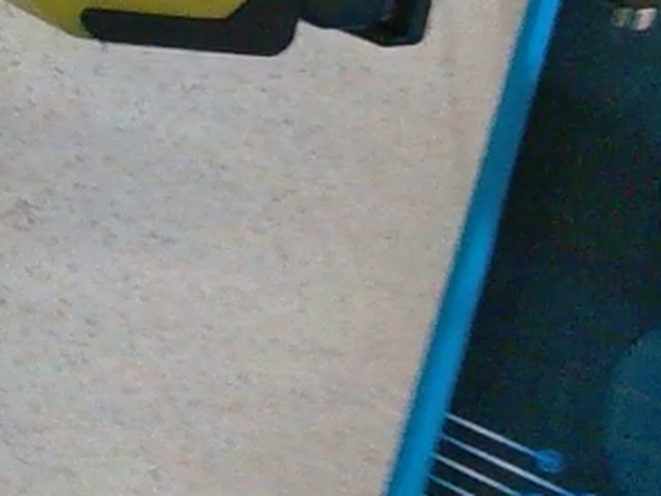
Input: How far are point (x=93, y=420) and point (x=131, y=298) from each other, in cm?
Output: 7 cm
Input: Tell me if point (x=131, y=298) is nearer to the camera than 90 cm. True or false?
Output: True
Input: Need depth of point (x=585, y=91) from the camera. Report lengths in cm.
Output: 76 cm
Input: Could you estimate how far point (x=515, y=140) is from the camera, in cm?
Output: 78 cm
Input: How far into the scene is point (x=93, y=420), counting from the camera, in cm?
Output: 45 cm
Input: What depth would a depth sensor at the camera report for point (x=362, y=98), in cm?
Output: 56 cm
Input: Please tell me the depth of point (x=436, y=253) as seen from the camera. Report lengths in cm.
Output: 70 cm
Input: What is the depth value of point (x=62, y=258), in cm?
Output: 41 cm
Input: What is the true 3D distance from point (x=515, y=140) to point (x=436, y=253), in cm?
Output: 15 cm
